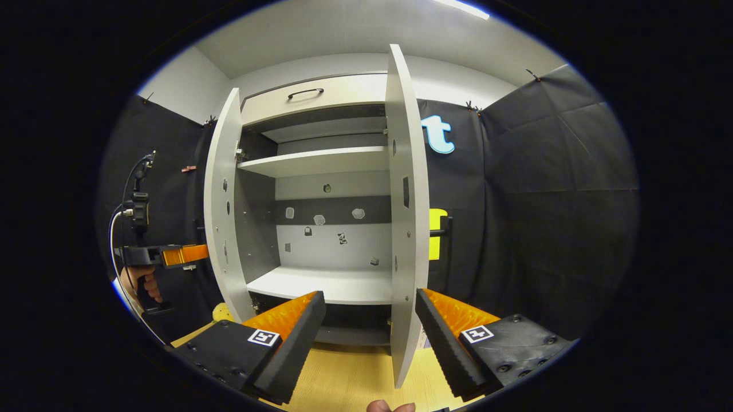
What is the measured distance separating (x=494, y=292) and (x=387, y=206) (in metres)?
0.244

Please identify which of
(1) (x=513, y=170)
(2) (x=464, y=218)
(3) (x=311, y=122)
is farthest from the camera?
(2) (x=464, y=218)

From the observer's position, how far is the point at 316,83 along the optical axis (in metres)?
0.121

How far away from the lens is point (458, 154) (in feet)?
0.899

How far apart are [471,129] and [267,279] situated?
1.359 ft

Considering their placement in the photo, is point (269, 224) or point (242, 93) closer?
point (269, 224)

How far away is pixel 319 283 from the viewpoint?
0.162 meters

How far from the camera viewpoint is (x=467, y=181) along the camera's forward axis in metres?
0.275

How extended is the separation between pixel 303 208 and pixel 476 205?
0.269 metres

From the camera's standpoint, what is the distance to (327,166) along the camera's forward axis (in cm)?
16.8

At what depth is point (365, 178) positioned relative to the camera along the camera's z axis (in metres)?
0.204

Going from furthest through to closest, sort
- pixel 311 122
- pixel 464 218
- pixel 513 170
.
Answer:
pixel 464 218 → pixel 513 170 → pixel 311 122

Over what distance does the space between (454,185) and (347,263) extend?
215mm

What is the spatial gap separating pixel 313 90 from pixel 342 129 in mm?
69

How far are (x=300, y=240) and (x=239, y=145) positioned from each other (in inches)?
5.43

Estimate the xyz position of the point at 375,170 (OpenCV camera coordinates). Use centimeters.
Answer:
(0.9, -5.1, 19.9)

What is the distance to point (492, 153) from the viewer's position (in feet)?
0.822

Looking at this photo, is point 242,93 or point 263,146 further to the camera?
point 242,93

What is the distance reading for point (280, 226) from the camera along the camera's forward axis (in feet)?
0.680

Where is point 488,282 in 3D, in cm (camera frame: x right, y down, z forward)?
(20.5, 14.0, 24.0)

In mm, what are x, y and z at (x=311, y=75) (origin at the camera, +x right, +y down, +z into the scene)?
(-112, -305, 258)

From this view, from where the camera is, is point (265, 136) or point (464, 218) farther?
point (464, 218)

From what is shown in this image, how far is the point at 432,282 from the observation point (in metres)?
0.277
